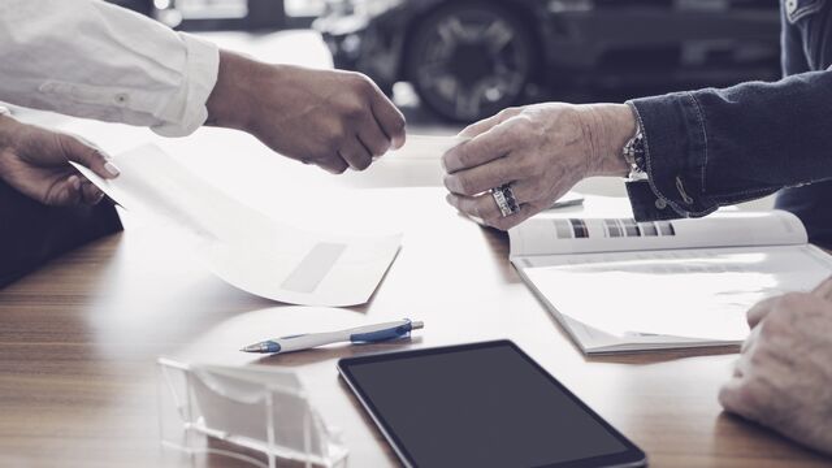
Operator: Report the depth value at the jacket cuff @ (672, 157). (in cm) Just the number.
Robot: 109.9
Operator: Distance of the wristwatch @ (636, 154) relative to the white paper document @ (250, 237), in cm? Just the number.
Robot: 32.7
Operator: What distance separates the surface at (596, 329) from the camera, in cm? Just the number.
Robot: 98.5
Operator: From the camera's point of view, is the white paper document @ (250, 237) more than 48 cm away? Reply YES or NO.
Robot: YES
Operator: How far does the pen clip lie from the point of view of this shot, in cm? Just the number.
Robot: 97.0
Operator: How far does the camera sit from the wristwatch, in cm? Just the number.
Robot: 111.7
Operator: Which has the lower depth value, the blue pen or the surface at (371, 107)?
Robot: blue pen
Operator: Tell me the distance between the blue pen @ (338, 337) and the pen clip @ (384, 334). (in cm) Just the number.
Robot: 3.3
